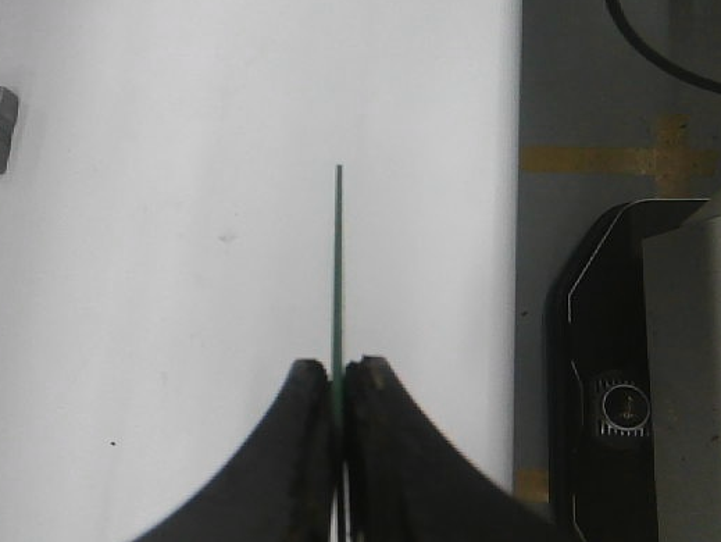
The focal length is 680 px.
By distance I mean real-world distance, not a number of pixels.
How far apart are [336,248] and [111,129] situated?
0.382 feet

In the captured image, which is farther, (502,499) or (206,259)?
(206,259)

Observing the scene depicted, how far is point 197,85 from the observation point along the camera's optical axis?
0.289 metres

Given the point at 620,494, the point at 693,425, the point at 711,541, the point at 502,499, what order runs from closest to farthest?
the point at 502,499, the point at 711,541, the point at 693,425, the point at 620,494

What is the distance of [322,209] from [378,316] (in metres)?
0.048

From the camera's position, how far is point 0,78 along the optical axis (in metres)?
0.307

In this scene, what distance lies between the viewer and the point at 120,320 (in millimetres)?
270

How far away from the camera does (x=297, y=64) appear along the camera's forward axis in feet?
0.930

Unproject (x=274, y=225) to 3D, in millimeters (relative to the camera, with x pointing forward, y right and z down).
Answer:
(268, -34, -18)

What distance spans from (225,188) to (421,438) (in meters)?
0.202

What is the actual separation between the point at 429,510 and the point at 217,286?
0.204m

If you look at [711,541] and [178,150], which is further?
[711,541]

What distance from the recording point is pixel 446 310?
0.249 metres

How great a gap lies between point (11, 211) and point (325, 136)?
14.0cm

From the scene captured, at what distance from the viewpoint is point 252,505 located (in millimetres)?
74

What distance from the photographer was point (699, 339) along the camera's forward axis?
27.24 inches

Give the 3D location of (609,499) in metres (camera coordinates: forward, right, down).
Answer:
(0.776, 0.273, 0.251)

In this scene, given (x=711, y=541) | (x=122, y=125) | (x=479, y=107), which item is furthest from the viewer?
(x=711, y=541)

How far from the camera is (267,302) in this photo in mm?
261

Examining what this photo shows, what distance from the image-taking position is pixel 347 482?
111mm

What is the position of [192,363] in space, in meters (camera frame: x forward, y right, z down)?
(0.261, -0.065, 0.035)

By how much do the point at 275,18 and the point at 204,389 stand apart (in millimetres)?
159

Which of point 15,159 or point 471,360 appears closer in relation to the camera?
point 471,360
